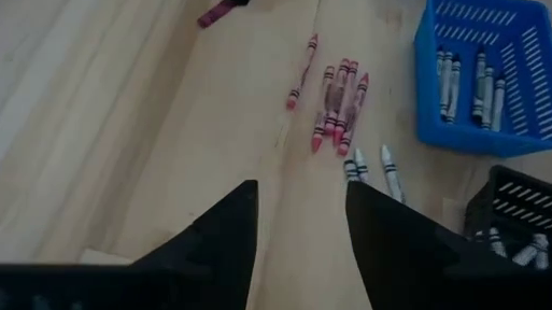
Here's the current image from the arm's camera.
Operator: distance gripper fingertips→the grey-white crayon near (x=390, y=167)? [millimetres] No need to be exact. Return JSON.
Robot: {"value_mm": 214}
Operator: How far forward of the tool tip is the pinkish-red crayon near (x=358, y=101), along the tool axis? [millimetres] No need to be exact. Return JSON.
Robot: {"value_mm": 225}
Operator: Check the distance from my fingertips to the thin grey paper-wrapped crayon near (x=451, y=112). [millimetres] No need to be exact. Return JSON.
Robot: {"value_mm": 271}
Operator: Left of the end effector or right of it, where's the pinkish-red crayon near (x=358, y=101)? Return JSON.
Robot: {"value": "right"}
